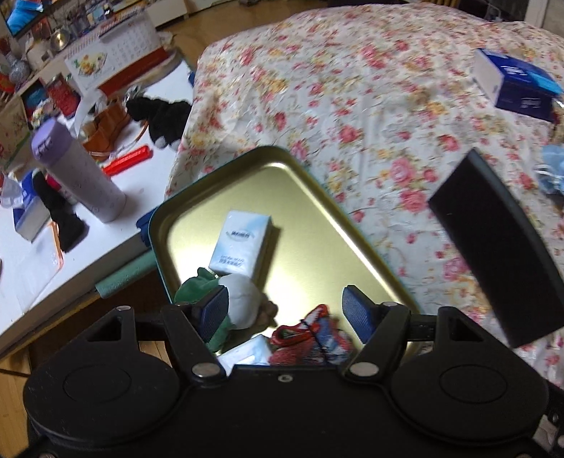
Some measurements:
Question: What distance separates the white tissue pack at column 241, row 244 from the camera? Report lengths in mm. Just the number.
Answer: 269

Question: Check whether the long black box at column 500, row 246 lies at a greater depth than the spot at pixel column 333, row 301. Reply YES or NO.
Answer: NO.

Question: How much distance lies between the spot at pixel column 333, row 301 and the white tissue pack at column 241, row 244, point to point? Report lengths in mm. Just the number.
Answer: 108

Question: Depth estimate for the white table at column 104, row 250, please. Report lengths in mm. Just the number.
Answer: 339

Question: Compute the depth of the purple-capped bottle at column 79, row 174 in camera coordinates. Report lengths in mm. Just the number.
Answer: 275

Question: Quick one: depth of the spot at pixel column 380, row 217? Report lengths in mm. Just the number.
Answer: 241

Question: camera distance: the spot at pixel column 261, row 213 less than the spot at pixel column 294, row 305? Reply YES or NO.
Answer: NO.

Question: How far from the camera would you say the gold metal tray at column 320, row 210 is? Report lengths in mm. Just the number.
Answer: 302

